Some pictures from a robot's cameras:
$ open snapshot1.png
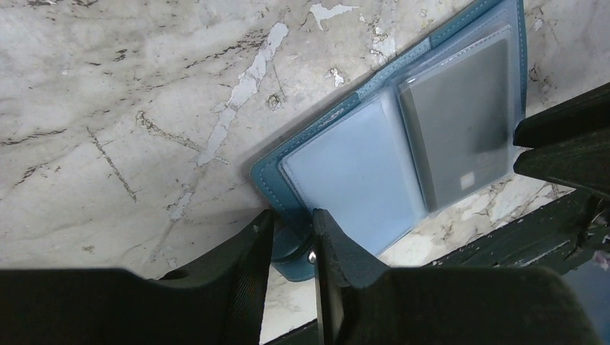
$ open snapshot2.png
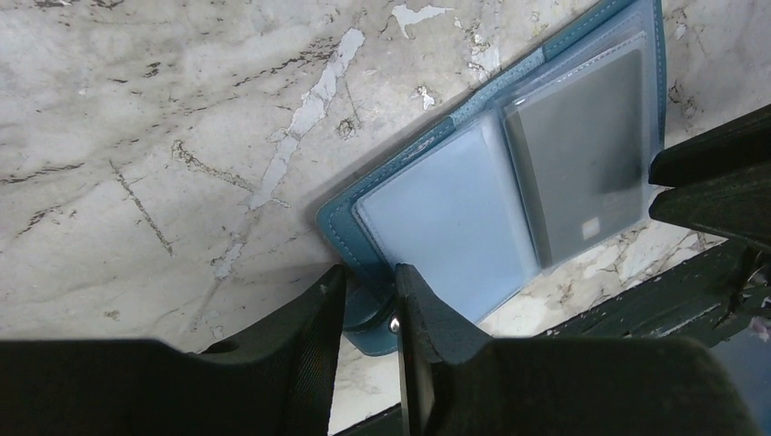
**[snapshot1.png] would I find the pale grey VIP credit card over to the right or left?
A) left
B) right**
B

